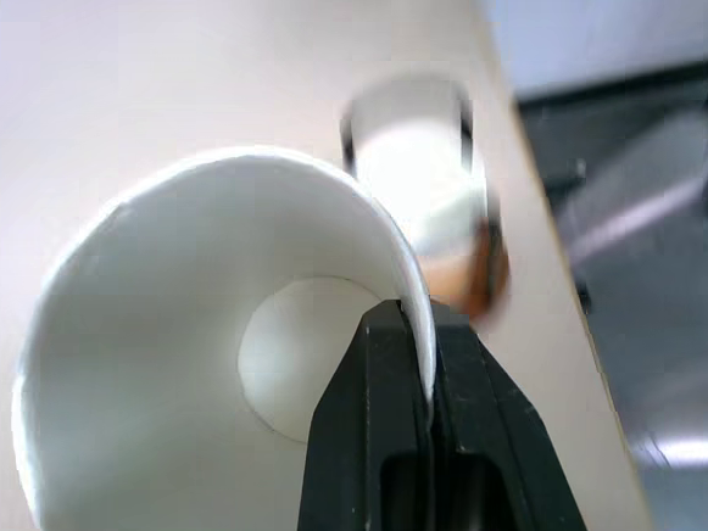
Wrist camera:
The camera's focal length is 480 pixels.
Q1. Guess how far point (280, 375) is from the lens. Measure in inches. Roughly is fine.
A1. 5

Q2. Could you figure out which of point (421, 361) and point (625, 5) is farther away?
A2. point (625, 5)

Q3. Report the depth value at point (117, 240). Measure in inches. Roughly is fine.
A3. 3

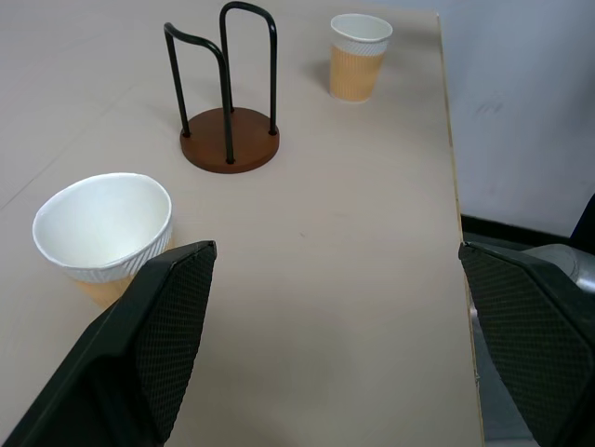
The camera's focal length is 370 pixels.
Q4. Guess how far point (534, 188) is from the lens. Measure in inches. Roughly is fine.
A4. 37

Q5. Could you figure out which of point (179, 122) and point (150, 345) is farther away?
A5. point (179, 122)

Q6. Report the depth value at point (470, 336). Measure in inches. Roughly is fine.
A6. 11

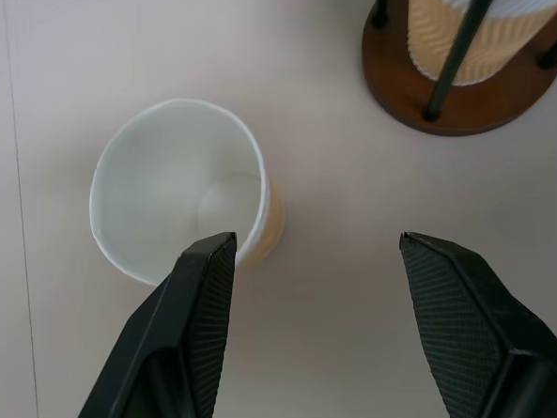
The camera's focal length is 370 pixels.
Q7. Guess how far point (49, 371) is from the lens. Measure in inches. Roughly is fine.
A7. 10

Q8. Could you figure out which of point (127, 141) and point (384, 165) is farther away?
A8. point (384, 165)

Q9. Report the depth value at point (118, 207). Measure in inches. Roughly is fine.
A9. 6

